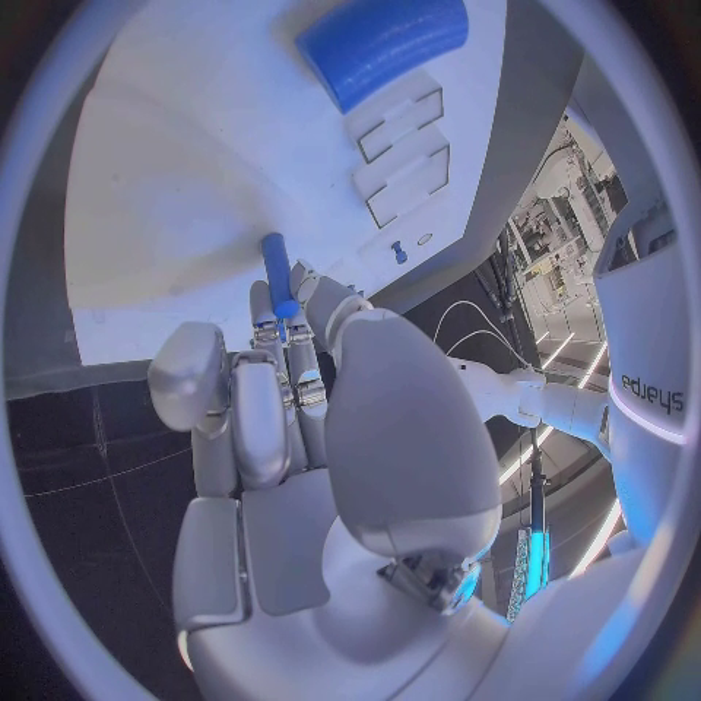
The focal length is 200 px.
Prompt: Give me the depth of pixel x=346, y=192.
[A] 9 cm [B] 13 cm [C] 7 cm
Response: [B]

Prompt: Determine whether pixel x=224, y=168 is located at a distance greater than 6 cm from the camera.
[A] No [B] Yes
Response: [B]

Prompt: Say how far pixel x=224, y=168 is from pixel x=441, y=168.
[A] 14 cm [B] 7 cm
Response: [A]

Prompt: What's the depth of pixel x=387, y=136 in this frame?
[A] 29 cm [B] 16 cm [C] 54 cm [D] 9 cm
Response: [D]

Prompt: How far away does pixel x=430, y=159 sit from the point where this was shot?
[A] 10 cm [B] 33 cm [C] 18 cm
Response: [A]

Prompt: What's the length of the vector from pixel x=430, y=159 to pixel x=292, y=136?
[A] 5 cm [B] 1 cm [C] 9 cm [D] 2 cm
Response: [C]

